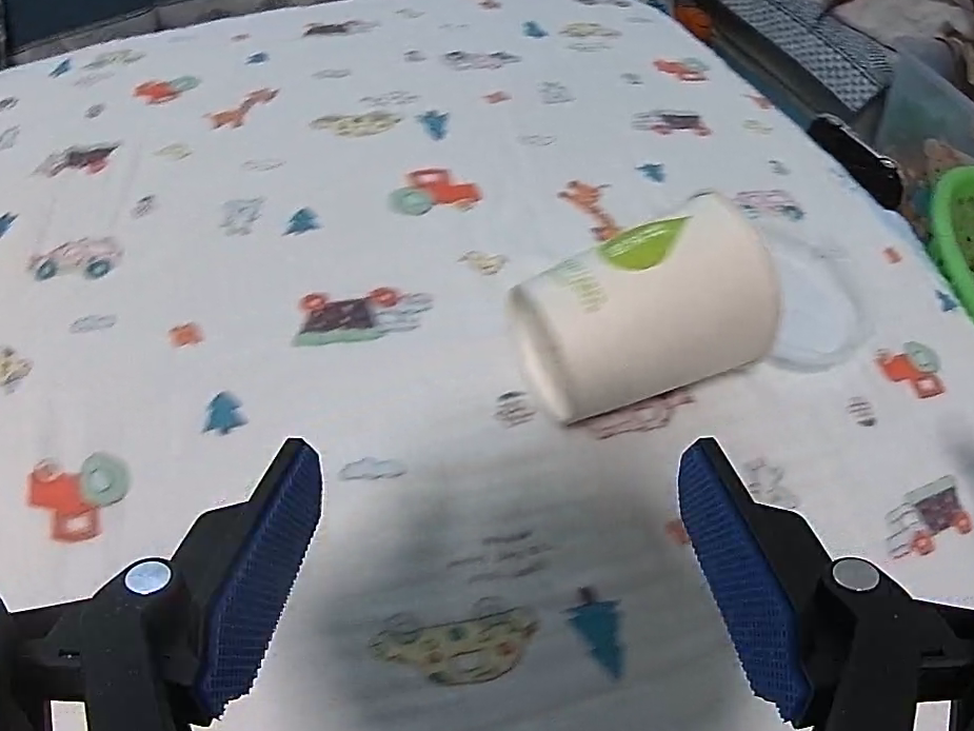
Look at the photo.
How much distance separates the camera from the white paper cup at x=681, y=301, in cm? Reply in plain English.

Relative to the camera, the white paper cup at x=681, y=301 sits at a depth of 20.9 cm.

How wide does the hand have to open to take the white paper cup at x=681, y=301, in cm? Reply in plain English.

Measured across, the white paper cup at x=681, y=301 comes to 5.7 cm.

